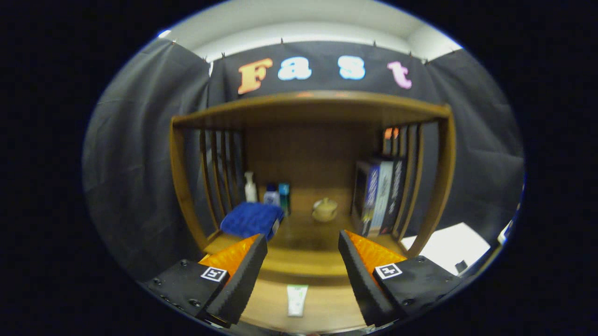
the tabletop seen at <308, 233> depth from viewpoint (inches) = 18.5
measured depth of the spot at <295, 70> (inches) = 32.8
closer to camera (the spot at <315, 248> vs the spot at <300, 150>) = spot at <315, 248>
